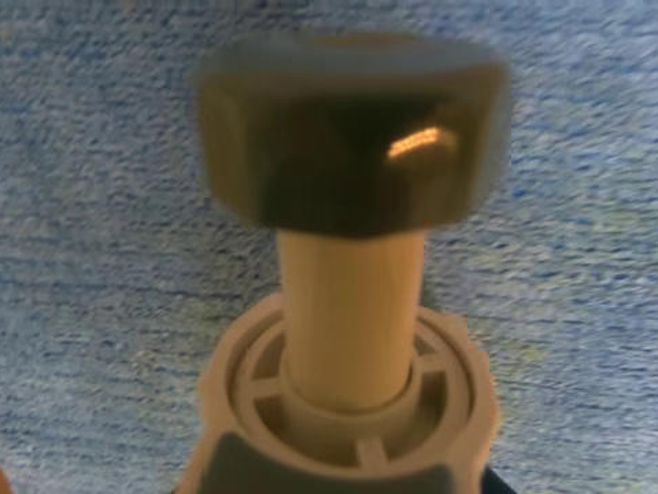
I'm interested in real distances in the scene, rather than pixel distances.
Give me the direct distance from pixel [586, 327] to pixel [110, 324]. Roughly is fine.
0.15 m
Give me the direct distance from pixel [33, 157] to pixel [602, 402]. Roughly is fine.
0.19 m
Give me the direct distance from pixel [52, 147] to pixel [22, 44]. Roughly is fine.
0.03 m
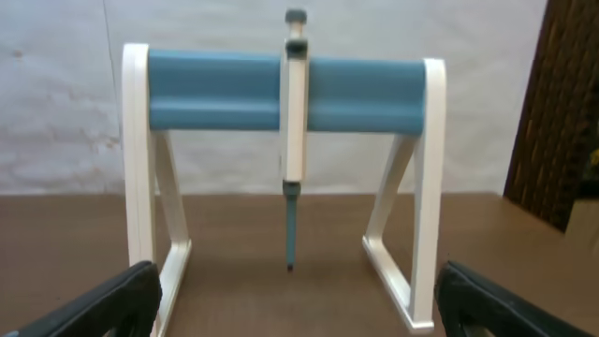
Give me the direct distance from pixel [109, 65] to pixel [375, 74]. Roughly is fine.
0.46 m
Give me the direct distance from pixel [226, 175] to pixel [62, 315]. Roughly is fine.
0.55 m
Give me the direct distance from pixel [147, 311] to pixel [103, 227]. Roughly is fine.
0.49 m
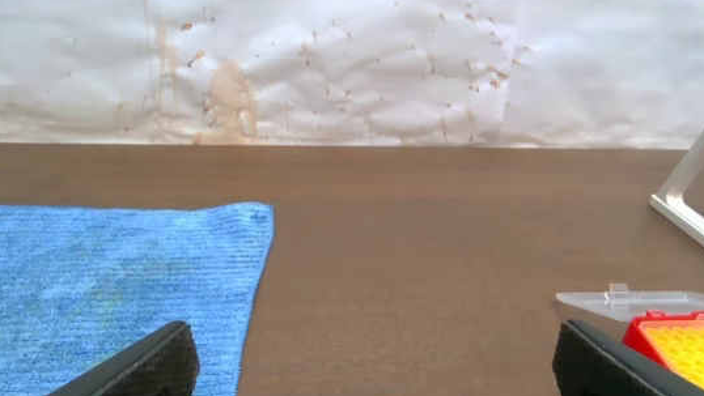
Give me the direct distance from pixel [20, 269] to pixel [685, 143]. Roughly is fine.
0.88 m
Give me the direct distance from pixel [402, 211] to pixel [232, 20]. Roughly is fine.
0.33 m
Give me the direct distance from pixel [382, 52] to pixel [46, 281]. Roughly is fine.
0.45 m
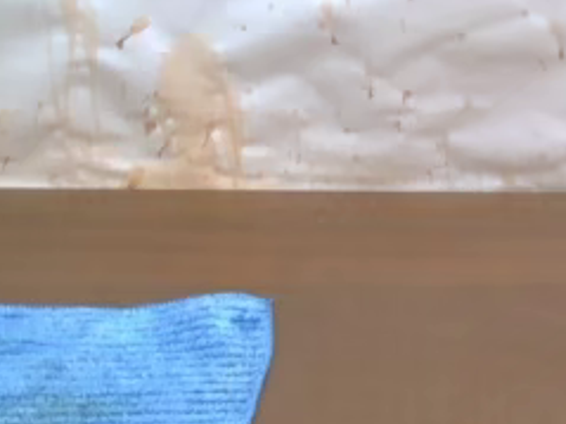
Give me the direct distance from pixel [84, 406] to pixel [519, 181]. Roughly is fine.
0.38 m
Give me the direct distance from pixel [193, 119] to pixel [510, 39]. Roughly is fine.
0.25 m
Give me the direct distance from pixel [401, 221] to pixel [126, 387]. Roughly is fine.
0.25 m
